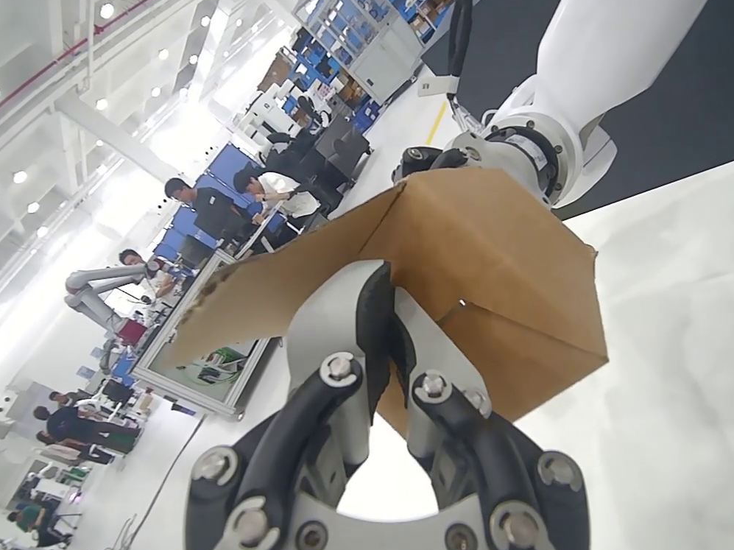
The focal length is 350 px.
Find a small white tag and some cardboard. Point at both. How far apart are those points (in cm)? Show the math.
Small white tag: pixel (432, 85), depth: about 22.9 cm
Cardboard: pixel (459, 233), depth: about 10.8 cm
Gap in the image plane: about 11.9 cm
Depth gap = 22.9 - 10.8 = 12.1 cm
Distance = sqrt(gap in the image plane^2 + depth gap^2) = sqrt(11.9^2 + 12.1^2) = 17.0 cm
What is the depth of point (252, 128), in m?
4.13
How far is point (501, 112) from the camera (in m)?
0.28
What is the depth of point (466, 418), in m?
0.08
